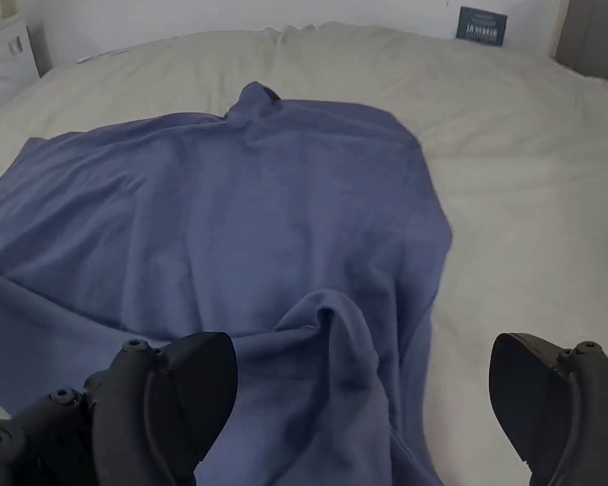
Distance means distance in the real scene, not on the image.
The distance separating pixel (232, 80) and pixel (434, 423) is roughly 52.1 cm.
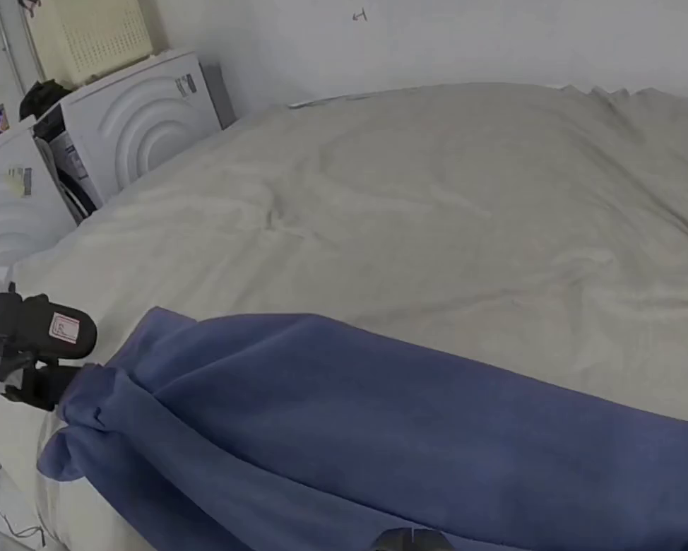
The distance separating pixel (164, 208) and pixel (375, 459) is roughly 62.2 cm.
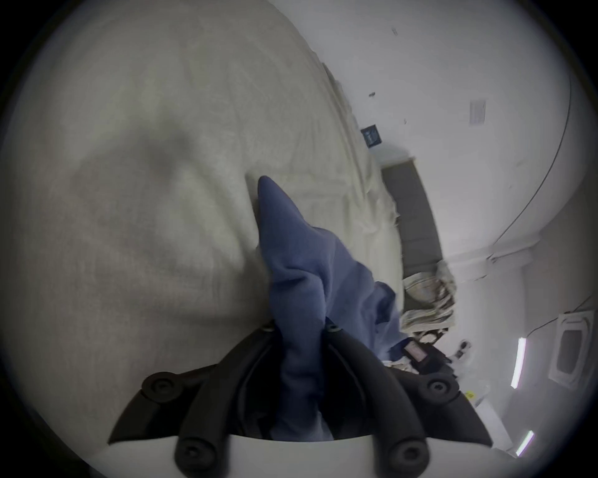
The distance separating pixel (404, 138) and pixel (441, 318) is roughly 120.0 cm.
